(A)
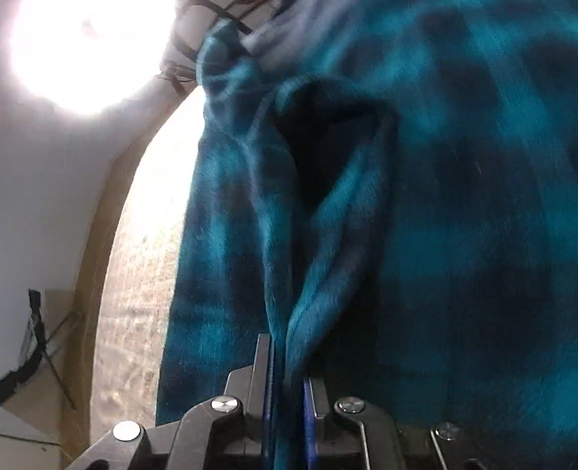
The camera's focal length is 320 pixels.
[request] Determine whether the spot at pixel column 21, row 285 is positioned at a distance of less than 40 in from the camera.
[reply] no
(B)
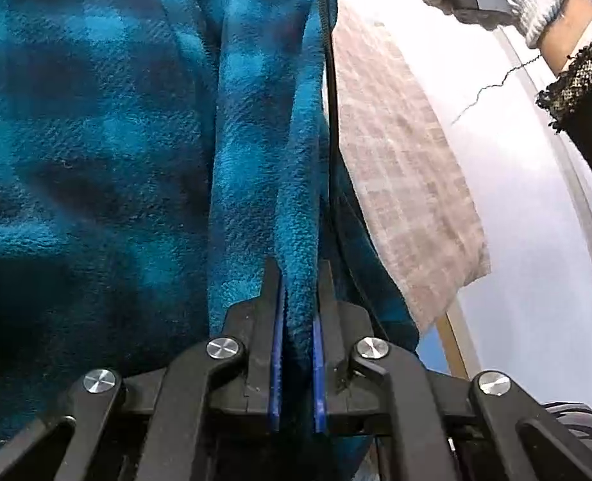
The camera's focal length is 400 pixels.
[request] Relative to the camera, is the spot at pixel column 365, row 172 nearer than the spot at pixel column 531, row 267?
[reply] yes
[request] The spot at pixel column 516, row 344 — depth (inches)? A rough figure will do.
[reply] 40 in
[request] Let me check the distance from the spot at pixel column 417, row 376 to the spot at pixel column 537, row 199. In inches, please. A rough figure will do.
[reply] 42 in
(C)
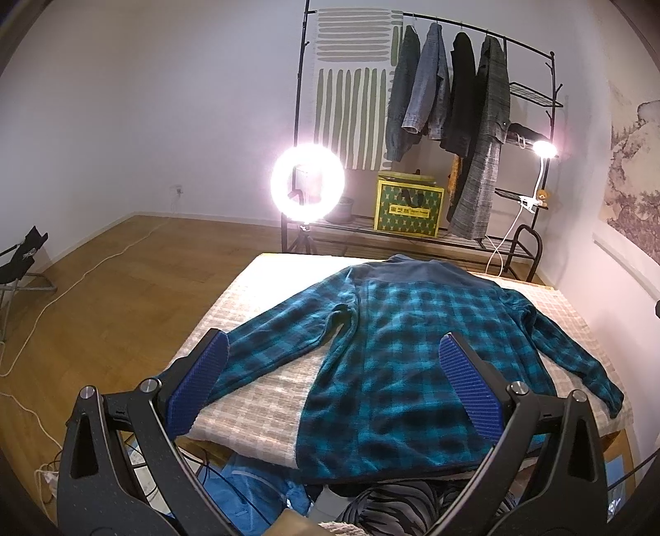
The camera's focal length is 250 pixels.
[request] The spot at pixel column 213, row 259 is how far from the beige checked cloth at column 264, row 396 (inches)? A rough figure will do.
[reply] 48 in
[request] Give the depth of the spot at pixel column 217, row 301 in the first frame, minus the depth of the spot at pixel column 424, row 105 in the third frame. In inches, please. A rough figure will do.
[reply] -25 in
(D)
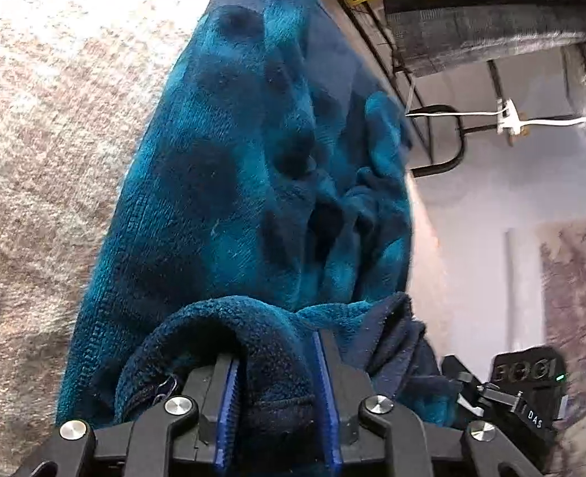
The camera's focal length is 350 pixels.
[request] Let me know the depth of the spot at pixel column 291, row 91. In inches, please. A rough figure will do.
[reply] 9 in
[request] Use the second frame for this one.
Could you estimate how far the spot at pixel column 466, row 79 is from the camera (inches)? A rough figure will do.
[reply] 38 in
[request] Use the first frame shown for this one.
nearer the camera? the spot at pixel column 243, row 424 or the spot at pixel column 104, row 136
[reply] the spot at pixel column 243, row 424
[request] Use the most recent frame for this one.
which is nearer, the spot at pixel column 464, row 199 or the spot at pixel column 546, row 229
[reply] the spot at pixel column 546, row 229
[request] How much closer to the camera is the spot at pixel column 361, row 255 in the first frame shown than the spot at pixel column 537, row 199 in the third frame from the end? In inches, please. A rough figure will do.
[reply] 31 in
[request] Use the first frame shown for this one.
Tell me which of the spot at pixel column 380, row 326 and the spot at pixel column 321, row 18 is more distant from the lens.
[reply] the spot at pixel column 321, row 18
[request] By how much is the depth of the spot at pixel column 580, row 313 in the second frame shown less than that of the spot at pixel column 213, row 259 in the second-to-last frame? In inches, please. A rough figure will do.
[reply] 21 in
